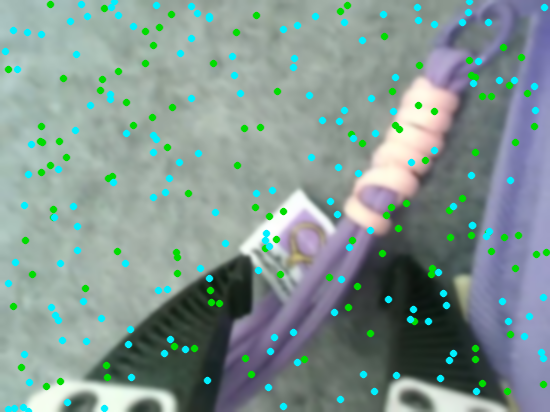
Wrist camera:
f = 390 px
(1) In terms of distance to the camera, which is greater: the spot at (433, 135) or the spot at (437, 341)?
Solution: spot at (433, 135)
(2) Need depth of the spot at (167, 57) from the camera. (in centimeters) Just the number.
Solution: 13.8
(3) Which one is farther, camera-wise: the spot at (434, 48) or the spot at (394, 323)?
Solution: spot at (434, 48)
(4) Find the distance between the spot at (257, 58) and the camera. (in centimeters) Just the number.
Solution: 13.2
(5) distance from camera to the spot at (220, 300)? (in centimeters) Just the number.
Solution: 10.4
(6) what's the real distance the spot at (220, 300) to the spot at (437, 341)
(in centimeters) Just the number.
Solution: 5.5
